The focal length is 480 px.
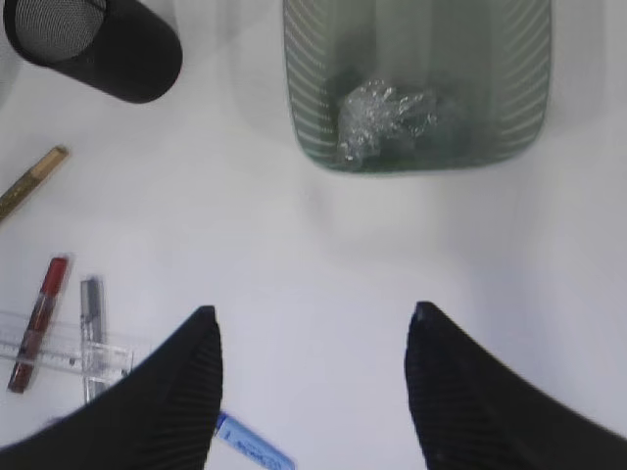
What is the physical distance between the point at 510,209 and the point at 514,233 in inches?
0.72

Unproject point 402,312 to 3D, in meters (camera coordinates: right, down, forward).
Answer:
(0.067, 0.075, 0.371)

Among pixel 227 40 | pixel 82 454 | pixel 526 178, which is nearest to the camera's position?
pixel 82 454

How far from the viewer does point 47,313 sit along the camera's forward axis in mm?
433

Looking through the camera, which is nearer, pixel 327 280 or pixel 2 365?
pixel 327 280

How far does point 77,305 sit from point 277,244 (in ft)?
0.635

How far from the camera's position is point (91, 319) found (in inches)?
16.51

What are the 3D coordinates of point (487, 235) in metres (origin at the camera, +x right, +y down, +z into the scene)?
(0.128, 0.014, 0.359)

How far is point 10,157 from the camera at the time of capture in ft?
1.484

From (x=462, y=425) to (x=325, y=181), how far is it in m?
0.312

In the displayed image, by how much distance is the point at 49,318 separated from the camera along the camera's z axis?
1.430 ft

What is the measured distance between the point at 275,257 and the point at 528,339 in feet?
0.656

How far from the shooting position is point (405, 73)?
1.243 ft

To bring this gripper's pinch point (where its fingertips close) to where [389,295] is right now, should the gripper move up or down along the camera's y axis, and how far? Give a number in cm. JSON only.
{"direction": "down", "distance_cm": 3.6}

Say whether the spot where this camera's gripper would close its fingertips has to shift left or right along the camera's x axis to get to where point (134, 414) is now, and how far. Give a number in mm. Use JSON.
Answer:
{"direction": "left", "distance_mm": 26}

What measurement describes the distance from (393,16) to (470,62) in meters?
0.072

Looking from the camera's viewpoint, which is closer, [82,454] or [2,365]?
[82,454]

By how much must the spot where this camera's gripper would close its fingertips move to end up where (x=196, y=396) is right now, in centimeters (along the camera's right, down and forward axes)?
(-2.3, 1.1, -2.4)

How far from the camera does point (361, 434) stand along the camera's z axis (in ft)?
1.232

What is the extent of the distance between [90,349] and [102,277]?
0.062m

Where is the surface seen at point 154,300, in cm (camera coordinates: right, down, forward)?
(-13.9, 7.2, 41.7)

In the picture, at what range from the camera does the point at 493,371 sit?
8.6 centimetres

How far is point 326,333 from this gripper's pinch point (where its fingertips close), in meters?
0.271

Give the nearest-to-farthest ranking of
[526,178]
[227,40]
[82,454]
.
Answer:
[82,454] → [526,178] → [227,40]

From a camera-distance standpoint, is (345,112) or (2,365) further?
(2,365)

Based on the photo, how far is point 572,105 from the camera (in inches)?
13.73

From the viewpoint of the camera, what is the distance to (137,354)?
0.419m
